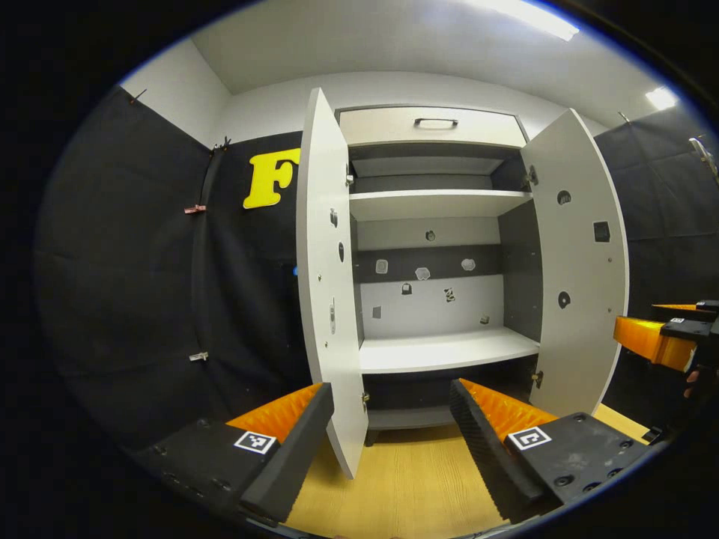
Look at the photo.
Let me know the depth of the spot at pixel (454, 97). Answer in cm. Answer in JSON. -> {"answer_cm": 88.2}
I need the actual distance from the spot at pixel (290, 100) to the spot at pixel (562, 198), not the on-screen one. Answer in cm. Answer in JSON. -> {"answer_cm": 139.4}
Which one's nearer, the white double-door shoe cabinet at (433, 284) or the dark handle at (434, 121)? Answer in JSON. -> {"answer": "dark handle"}
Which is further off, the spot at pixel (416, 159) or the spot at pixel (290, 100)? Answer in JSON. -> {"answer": "spot at pixel (290, 100)"}
